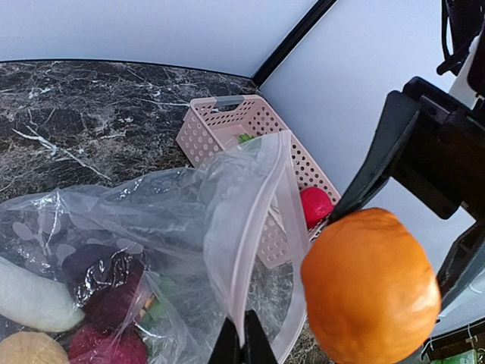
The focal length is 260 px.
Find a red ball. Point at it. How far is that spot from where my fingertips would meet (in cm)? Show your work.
Where the fingertips would meet: pixel (242, 320), depth ≈ 9.2 cm
Red ball: pixel (315, 201), depth ≈ 46.2 cm
Ahead = object depth − fingertip depth = 46.2 − 9.2 = 37.0 cm
Right of the fingertips ≈ 14.4 cm
Down from the fingertips ≈ -2.0 cm
Straight-line distance = √(ahead² + right² + down²) = √(37.0² + 14.4² + (-2.0)²) = 39.8 cm
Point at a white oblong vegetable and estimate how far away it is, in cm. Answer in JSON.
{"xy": [38, 302], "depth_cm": 17.0}
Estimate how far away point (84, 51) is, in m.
0.423
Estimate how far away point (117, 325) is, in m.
0.207
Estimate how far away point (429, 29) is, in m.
0.449
